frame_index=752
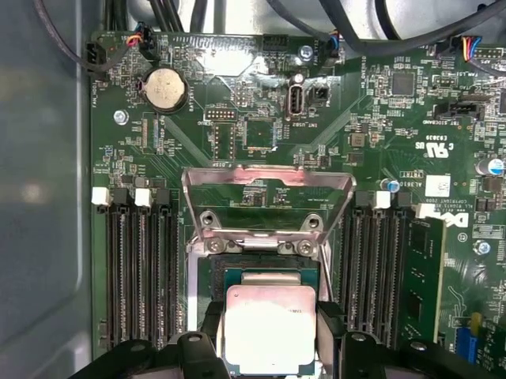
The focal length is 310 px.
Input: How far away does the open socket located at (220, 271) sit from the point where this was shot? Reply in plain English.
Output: Its depth is about 160 mm.
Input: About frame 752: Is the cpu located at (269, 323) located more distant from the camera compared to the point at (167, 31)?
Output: nope
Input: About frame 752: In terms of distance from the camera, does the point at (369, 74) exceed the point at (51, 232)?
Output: yep
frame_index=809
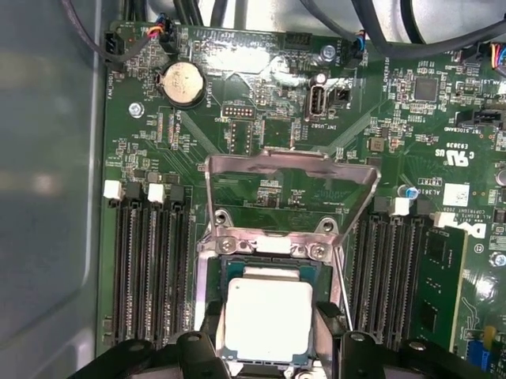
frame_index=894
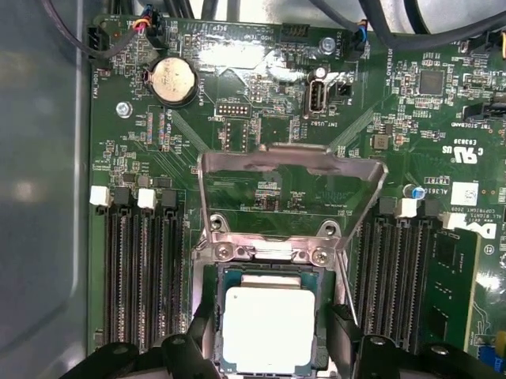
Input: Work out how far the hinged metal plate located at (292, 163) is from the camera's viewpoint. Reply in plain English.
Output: The hinged metal plate located at (292, 163) sits about 154 mm away.
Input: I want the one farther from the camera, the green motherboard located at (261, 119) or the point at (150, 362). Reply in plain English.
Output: It would be the green motherboard located at (261, 119).
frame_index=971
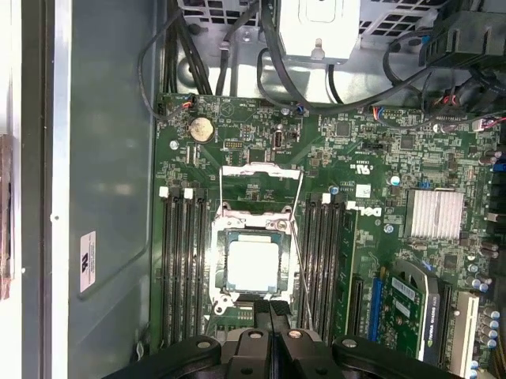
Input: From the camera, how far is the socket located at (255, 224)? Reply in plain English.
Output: Roughly 277 mm from the viewpoint.
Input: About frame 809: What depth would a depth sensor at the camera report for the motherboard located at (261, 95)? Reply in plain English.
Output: Maybe 161 mm.
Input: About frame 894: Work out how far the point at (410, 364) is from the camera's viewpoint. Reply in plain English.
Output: 96 mm, roughly.
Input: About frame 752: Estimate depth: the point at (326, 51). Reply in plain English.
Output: It's 151 mm away.
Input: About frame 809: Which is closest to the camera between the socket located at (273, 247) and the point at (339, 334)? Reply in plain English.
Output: The point at (339, 334) sits closer.
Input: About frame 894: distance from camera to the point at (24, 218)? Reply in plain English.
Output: It's roughly 114 mm from the lens.
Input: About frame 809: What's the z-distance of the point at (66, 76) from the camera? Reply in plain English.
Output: Estimated at 131 mm.
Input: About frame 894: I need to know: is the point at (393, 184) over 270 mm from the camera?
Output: nope
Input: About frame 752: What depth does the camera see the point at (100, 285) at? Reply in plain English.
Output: The point at (100, 285) sits about 170 mm away.
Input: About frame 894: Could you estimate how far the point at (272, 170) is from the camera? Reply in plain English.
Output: The point at (272, 170) sits about 154 mm away.
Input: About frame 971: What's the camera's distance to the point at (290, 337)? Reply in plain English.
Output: It's about 110 mm away.
